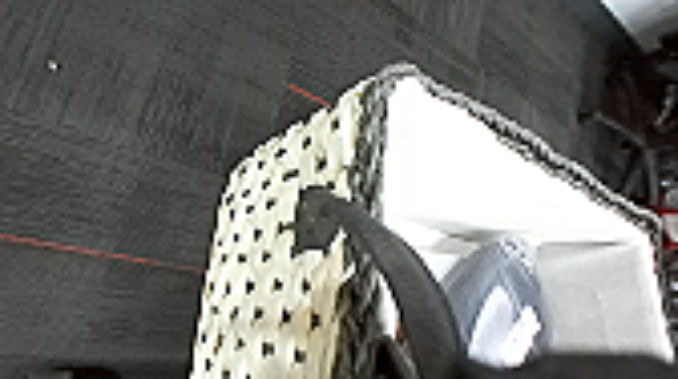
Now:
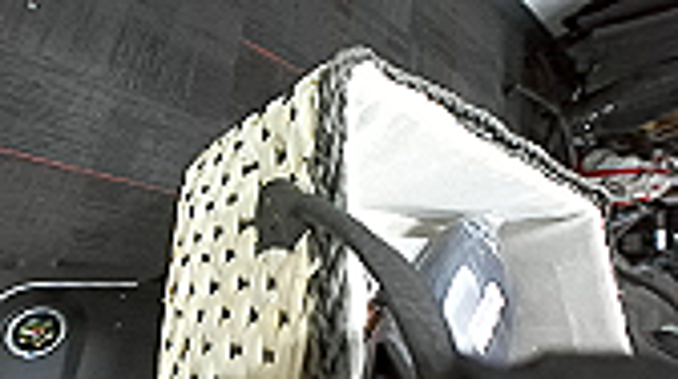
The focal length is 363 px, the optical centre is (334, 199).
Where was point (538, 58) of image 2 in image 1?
[623, 78]
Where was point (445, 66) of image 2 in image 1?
[515, 94]
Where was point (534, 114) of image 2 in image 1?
[612, 145]
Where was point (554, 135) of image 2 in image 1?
[635, 170]
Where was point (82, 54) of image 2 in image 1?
[108, 119]
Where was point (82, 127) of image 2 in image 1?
[105, 204]
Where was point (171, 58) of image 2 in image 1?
[207, 114]
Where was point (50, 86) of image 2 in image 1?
[71, 160]
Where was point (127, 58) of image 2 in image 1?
[157, 119]
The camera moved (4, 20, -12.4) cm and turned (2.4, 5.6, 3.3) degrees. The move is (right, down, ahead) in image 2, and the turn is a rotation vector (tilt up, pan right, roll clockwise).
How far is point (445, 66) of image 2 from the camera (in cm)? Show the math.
Match in image 1: (515, 94)
Lens distortion: small
Without the rotation = (515, 94) rotated by (-2.4, -5.6, -3.3) degrees = (465, 106)
Parallax in y = 106 - 66 = 40 px
Pixels from centre = 106 - 199 = -93 px
Depth = (focal length * move down - pixels from centre * move ahead) / parallax = (363 * 20 - (-93) * (-12.4)) / 40 = (7260 - 1153.2) / 40 = 6106.8 / 40 = 152.7 cm
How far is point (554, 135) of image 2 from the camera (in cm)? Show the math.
Match in image 1: (635, 170)
Lens distortion: small
Without the rotation = (635, 170) rotated by (-2.4, -5.6, -3.3) degrees = (577, 172)
Parallax in y = 172 - 135 = 37 px
Pixels from centre = 172 - 199 = -27 px
Depth = (focal length * move down - pixels from centre * move ahead) / parallax = (363 * 20 - (-27) * (-12.4)) / 37 = (7260 - 334.8) / 37 = 6925.2 / 37 = 187.2 cm
